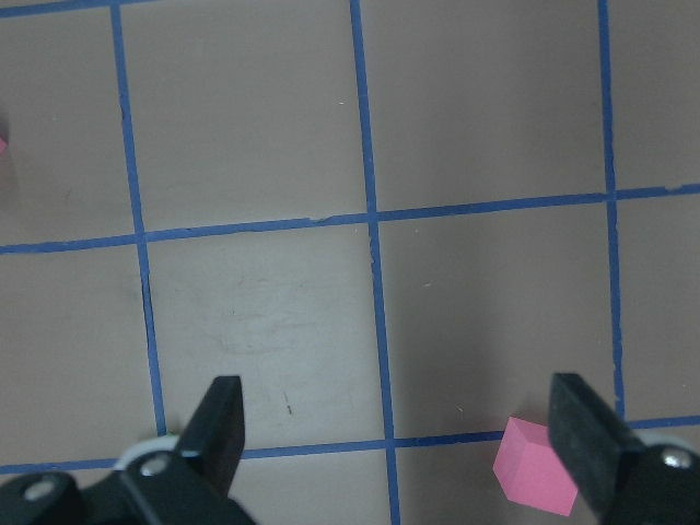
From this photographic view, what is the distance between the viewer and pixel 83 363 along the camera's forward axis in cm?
53.2

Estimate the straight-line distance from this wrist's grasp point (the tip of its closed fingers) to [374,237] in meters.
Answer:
0.361

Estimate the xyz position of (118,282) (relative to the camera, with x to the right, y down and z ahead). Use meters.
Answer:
(-0.246, 0.023, 0.523)

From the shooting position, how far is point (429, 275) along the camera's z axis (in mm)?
518

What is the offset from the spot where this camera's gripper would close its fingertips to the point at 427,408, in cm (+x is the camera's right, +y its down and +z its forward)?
(5.9, 11.5, 37.1)

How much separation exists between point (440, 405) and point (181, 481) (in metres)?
0.463

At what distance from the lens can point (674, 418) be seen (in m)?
0.527

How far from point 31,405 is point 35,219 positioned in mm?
196

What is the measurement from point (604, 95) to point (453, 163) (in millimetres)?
160

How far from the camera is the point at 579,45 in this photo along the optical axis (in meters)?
0.495

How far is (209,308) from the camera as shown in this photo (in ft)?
1.721

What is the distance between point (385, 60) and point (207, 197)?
0.222 meters

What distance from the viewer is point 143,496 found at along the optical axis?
9.0cm

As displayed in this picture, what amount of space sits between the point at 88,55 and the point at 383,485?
52.9cm

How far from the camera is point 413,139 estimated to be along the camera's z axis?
0.506 meters

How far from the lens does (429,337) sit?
0.523 m

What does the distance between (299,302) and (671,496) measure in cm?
45.0

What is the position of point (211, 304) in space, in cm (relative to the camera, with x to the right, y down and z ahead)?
(-15.0, 4.5, 52.4)

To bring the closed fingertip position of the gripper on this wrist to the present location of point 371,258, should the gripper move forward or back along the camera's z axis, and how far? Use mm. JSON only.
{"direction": "forward", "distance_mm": 358}

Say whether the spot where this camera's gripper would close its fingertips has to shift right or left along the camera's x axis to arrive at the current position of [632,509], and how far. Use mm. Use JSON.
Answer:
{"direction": "right", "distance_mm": 31}

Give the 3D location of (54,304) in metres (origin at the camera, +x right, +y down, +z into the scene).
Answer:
(-0.314, 0.045, 0.526)

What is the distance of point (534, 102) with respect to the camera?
50.0 centimetres
